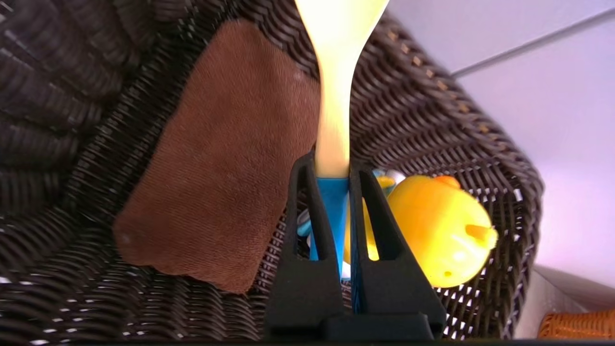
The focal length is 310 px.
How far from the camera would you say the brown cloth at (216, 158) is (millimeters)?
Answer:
~145 millimetres.
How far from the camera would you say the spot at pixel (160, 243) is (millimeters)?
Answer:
~141 millimetres.
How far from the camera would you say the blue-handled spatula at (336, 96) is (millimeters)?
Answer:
~121 millimetres.
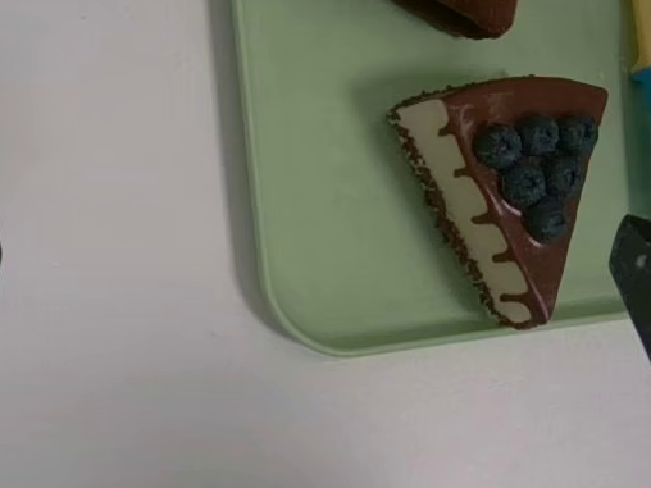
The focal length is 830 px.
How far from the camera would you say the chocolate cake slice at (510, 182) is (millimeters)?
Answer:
~296 millimetres.
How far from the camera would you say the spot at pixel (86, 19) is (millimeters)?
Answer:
~298 millimetres.
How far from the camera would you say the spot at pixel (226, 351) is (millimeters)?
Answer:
~310 millimetres.
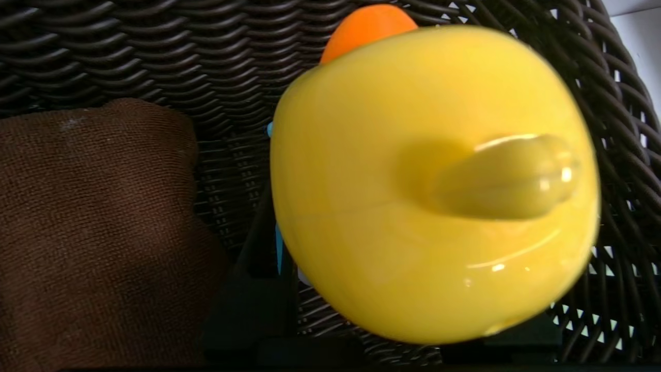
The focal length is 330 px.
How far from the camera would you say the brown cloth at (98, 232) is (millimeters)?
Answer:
~109 millimetres.
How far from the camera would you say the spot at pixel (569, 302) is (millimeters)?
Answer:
~140 millimetres.
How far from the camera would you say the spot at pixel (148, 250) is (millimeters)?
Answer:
~115 millimetres.
